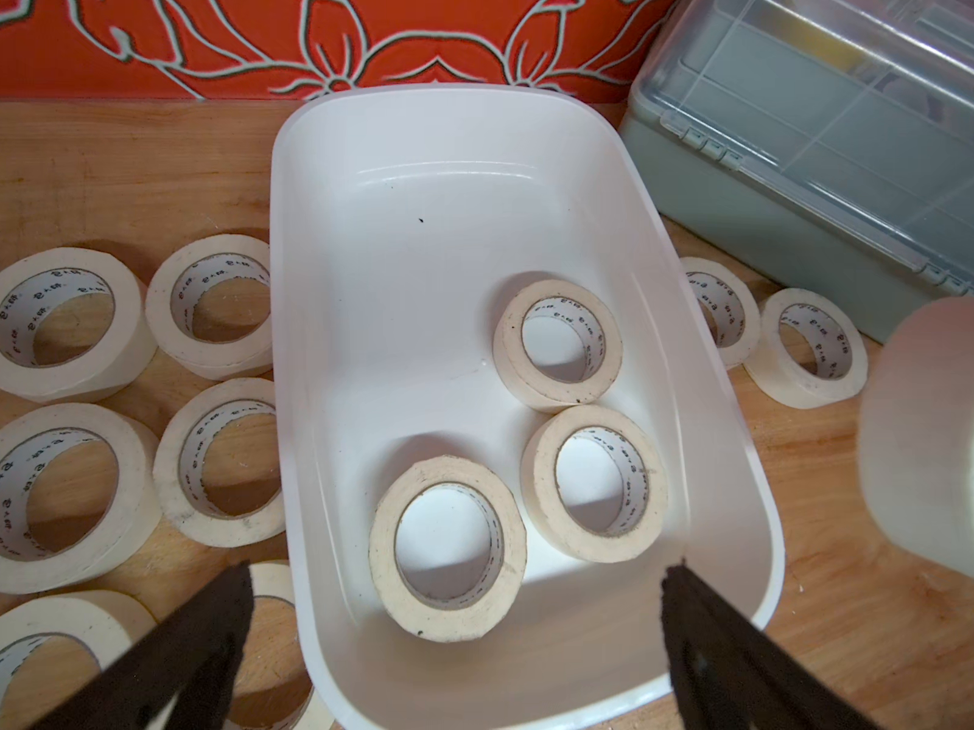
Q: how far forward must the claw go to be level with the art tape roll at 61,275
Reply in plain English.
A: The along-axis distance from the fingertips to the art tape roll at 61,275 works out to 262 mm.
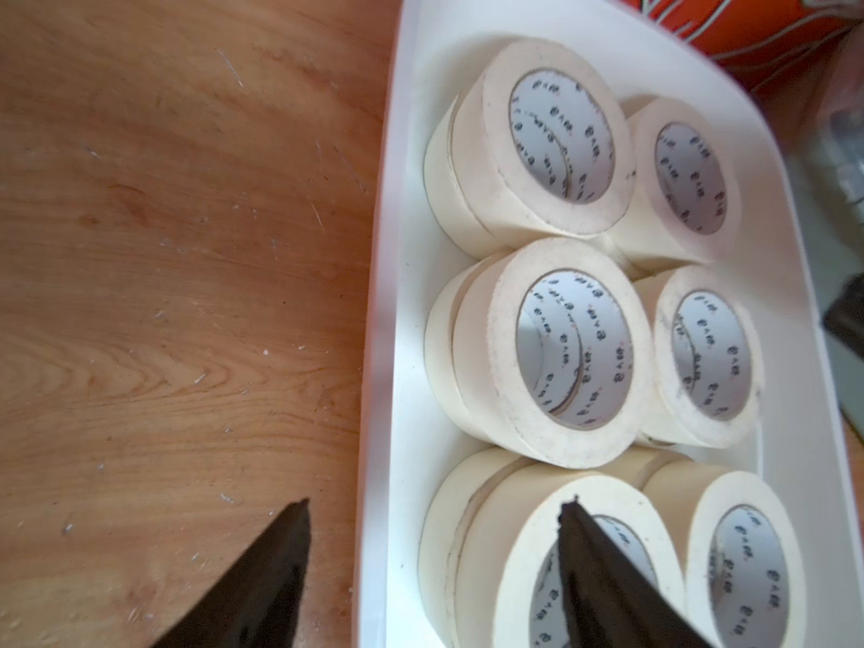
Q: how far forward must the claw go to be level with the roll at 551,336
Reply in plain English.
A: The along-axis distance from the fingertips to the roll at 551,336 works out to 147 mm.
